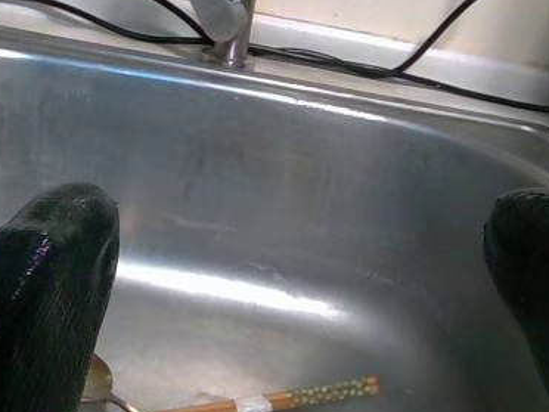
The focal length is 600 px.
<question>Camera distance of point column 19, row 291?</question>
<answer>6.7 centimeters.</answer>
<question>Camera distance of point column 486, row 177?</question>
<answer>43.2 centimeters.</answer>
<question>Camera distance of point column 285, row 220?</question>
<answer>49.1 centimeters.</answer>
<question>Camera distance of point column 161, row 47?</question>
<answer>50.6 centimeters.</answer>
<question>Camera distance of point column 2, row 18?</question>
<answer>48.8 centimeters.</answer>
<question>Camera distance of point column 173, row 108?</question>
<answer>45.3 centimeters.</answer>
